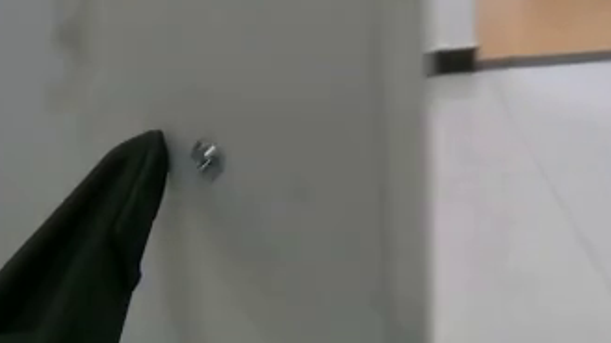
Determine whether the spot at (565, 149) is positioned at a distance of less than 2 feet from the camera.
1. Yes 2. No
Answer: 2
Find the distance between the spot at (548, 26) and the camera.
1. 6.2 feet 2. 1.9 feet 3. 3.4 feet 4. 11.1 feet
Answer: 1
From this vantage point, how far off is the spot at (457, 317)?
1. 3.0 feet 2. 5.3 feet 3. 9.5 feet 4. 17.0 feet
Answer: 1
Tell me the distance between the camera and the spot at (532, 225).
1. 0.6 feet 2. 3.6 feet 3. 2.0 feet 4. 1.1 feet
Answer: 2
Can you estimate how far the spot at (487, 91) is from the spot at (565, 149)?
1. 4.2 feet 2. 8.3 feet 3. 2.1 feet 4. 1.0 feet
Answer: 4
Give the 3D distance separating the spot at (509, 38) and the spot at (457, 317).
1. 3.9 feet 2. 1.0 feet 3. 7.7 feet 4. 1.9 feet
Answer: 1
